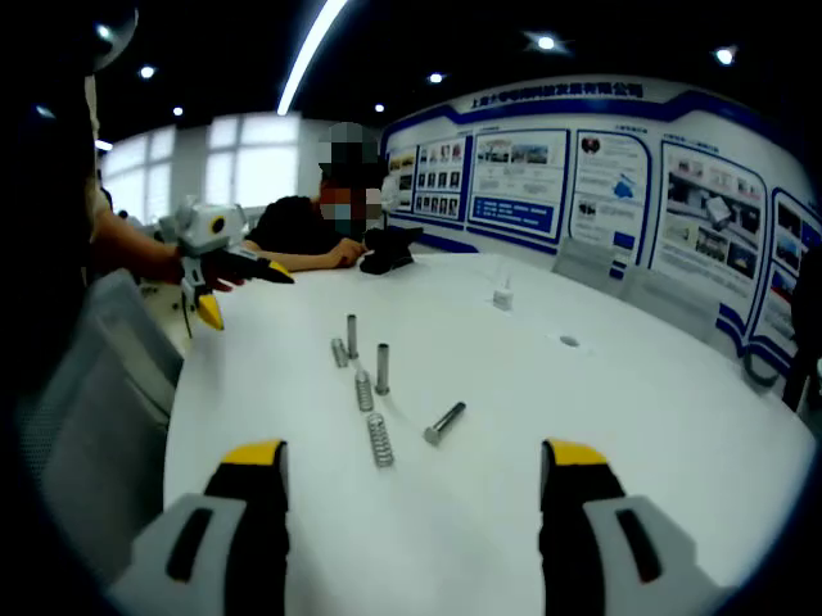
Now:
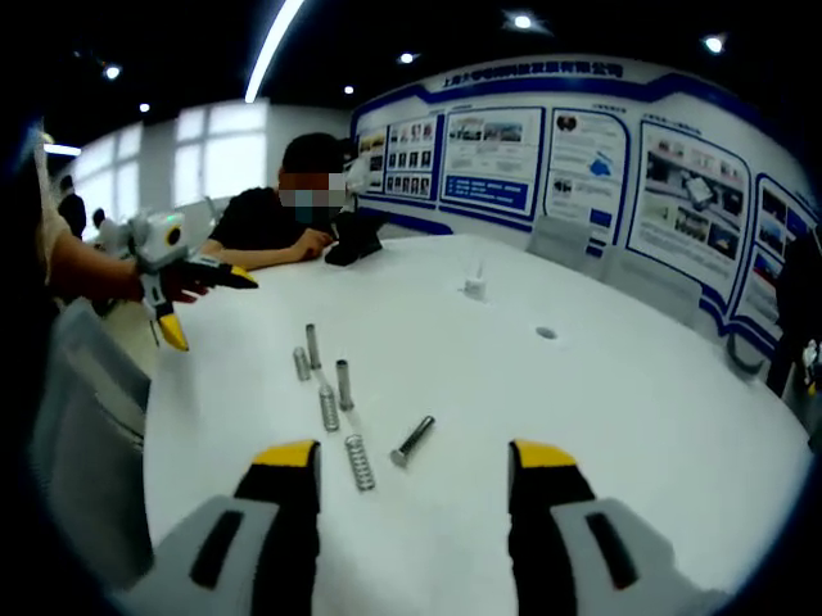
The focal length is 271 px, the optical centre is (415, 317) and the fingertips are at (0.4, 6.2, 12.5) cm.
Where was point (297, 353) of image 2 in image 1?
[335, 343]
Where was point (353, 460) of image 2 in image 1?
[373, 437]
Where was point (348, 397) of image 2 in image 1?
[385, 382]
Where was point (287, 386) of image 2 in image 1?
[322, 373]
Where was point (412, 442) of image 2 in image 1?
[446, 423]
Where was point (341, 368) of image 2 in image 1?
[381, 353]
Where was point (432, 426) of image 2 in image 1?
[462, 411]
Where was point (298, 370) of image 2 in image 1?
[336, 358]
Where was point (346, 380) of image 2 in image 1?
[385, 363]
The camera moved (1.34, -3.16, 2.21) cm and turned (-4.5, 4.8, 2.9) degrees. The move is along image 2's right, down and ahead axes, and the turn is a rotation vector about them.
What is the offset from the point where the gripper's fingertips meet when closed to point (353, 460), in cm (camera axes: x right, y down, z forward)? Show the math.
Same point in image 1: (373, 437)
Lens distortion: too large to triangulate
Depth by eye ≈ 20.6 cm
Right of the camera ≈ -5.3 cm
Down from the camera ≈ 12.3 cm
From the fingertips = (right, down, depth) - fingertips = (-5.3, 12.3, 20.6) - (0.4, 6.2, 12.5) = (-5.7, 6.1, 8.1) cm
Is that point where the fingertips would close? no
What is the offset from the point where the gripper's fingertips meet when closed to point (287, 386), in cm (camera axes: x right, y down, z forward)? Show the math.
Same point in image 1: (322, 373)
Lens distortion: too large to triangulate
Depth by eye ≈ 27.5 cm
Right of the camera ≈ -14.5 cm
Down from the camera ≈ 7.9 cm
From the fingertips = (right, down, depth) - fingertips = (-14.5, 7.9, 27.5) - (0.4, 6.2, 12.5) = (-14.9, 1.7, 15.0) cm
Is that point where the fingertips would close? no
